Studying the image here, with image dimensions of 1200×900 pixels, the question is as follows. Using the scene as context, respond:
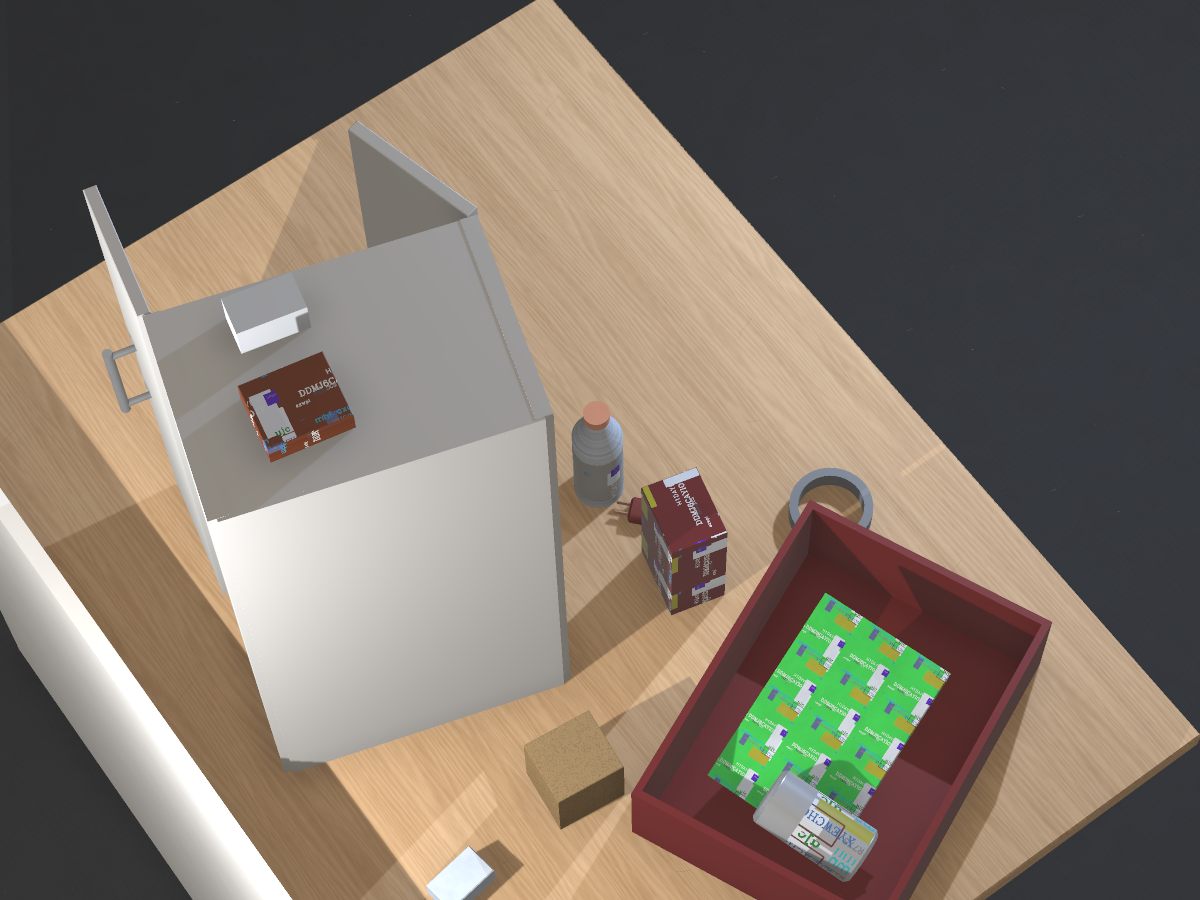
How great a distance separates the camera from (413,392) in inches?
110.04

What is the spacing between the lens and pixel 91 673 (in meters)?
3.422

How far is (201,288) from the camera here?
3.597 m

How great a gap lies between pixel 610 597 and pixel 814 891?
0.462 meters

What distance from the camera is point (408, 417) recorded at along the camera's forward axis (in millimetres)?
2783

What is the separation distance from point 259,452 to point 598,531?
748mm

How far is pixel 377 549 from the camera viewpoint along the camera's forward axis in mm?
2898

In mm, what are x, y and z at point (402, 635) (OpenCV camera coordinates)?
(-205, 192, 3092)

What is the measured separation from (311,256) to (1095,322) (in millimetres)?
1403

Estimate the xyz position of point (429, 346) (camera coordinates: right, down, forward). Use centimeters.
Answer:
(-16.1, -9.8, 281.7)

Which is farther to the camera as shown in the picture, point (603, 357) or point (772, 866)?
point (603, 357)

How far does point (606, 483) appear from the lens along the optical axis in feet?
11.162

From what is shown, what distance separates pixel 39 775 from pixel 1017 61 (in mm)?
1872

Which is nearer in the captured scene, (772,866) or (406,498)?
(406,498)

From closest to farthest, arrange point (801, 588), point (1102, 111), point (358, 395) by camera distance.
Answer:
point (358, 395) < point (801, 588) < point (1102, 111)

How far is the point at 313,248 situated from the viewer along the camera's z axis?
3620 mm

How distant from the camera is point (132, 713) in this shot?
10.670 feet
